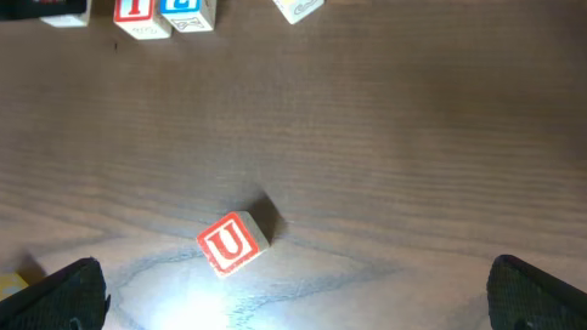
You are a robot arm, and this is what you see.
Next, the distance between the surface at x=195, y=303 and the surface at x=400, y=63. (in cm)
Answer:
21.6 cm
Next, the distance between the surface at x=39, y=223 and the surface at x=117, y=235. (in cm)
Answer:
6.6 cm
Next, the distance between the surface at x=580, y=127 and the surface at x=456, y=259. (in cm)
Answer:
11.3 cm
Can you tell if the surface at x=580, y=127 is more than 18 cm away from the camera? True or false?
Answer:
True.
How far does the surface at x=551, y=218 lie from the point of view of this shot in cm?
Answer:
Approximately 24.2 cm.
